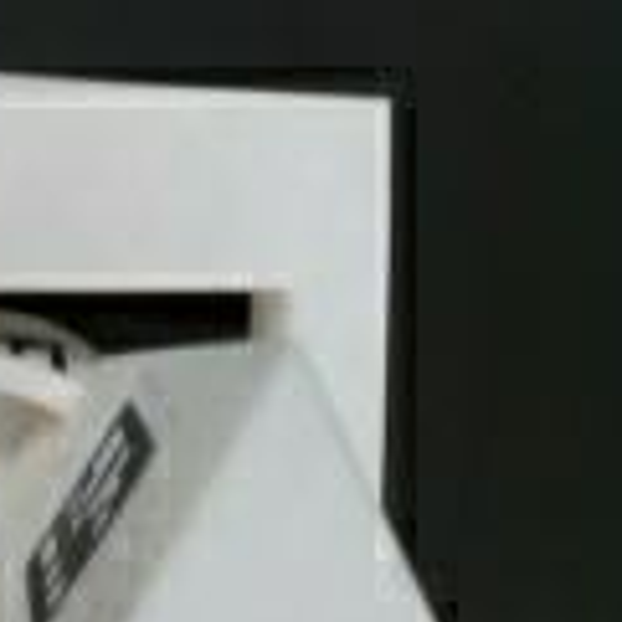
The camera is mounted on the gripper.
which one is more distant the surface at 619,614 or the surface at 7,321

the surface at 619,614

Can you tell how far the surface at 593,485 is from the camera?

8.4 inches

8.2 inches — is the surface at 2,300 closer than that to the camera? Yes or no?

yes

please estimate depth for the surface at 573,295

8.1 inches

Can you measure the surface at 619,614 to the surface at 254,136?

5.2 inches

